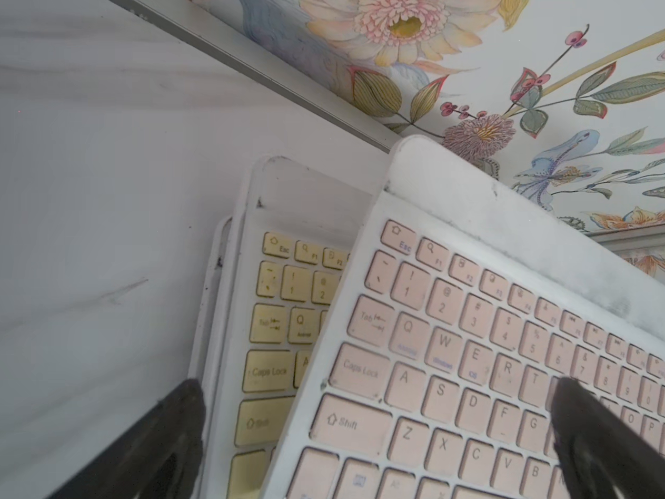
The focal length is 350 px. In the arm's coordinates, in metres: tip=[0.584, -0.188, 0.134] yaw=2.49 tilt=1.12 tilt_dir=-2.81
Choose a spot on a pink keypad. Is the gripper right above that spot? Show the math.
Pink keypad: pixel (481, 356)
Going straight down, the gripper lands at: (315, 392)
Offset right in the image ≈ 0.060 m
Offset up in the image ≈ 0.008 m
Image right, in the arm's axes = (cos(yaw), sin(yaw)) = (cos(2.49), sin(2.49)) = (-0.795, 0.606)
Image up, in the arm's axes = (-sin(yaw), cos(yaw)) = (-0.606, -0.795)
Move = offset right × image right + offset up × image up = 0.060 × (-0.795, 0.606) + 0.008 × (-0.606, -0.795) = (-0.053, 0.030) m
New position = tip + move = (0.584, -0.188) + (-0.053, 0.030) = (0.531, -0.158) m
Length of the move = √((-0.053)² + 0.030²) = 0.061 m
Lined up (within 0.02 m)? 0.061 ≥ 0.02, so no
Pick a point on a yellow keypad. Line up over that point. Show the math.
Yellow keypad: pixel (278, 329)
Going straight down, the gripper lands at: (315, 392)
Offset right in the image ≈ 0.010 m (measured in the arm's xy plane; from this camera angle, the point appears left of the landing spot)
Offset up in the image ≈ 0.019 m
Image right, in the arm's axes = (cos(yaw), sin(yaw)) = (cos(2.49), sin(2.49)) = (-0.795, 0.606)
Image up, in the arm's axes = (-sin(yaw), cos(yaw)) = (-0.606, -0.795)
Move = offset right × image right + offset up × image up = 0.010 × (-0.795, 0.606) + 0.019 × (-0.606, -0.795) = (-0.019, -0.009) m
New position = tip + move = (0.584, -0.188) + (-0.019, -0.009) = (0.565, -0.197) m
Length of the move = √((-0.019)² + (-0.009)²) = 0.021 m
Lined up before the move (within 0.02 m)? 0.021 ≥ 0.02, so no
